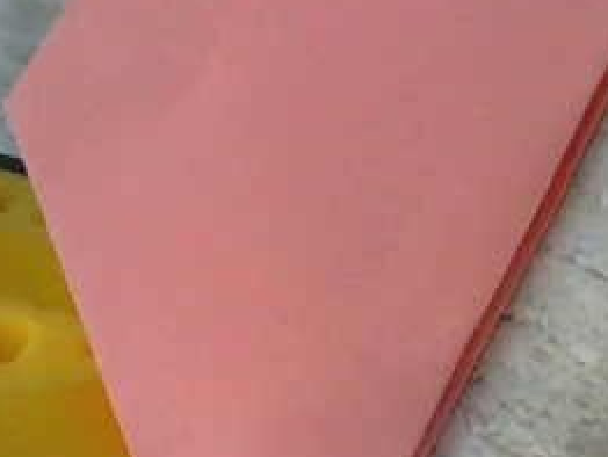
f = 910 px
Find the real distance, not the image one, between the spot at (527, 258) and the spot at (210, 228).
0.04 meters
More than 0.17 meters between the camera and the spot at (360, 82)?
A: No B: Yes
A
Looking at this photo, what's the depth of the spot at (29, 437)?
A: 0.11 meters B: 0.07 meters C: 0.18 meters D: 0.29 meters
A
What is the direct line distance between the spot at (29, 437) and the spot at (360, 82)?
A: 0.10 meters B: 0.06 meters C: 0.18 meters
B
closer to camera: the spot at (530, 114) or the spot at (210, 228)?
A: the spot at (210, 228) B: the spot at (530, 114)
B
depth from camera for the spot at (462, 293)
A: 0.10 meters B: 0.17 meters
A
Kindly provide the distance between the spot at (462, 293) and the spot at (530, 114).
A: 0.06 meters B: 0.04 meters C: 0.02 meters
C
